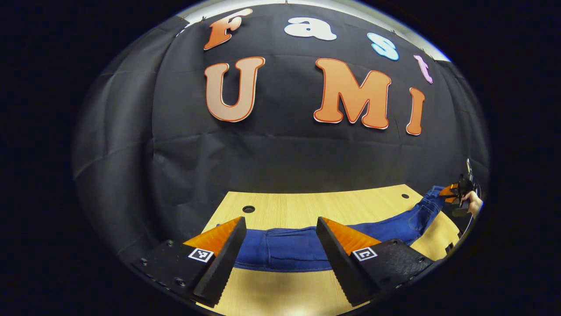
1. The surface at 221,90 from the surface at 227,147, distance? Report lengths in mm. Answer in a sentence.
Going straight from the surface at 221,90 to the surface at 227,147 covers 164 millimeters.
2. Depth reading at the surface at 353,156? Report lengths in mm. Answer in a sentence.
As far as I can tell, the surface at 353,156 is 314 millimeters from the camera.
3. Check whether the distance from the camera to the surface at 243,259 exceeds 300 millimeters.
No.
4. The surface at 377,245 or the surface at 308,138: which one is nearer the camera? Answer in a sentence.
Between the surface at 377,245 and the surface at 308,138, the one more in the foreground is the surface at 377,245.
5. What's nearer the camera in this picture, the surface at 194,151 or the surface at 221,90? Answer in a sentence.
Between the surface at 194,151 and the surface at 221,90, the one more in the foreground is the surface at 221,90.
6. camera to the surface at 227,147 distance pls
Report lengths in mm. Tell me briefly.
The depth of the surface at 227,147 is 340 millimeters.
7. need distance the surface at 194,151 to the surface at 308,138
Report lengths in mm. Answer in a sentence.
Measured point to point, the surface at 194,151 and the surface at 308,138 are 299 millimeters apart.
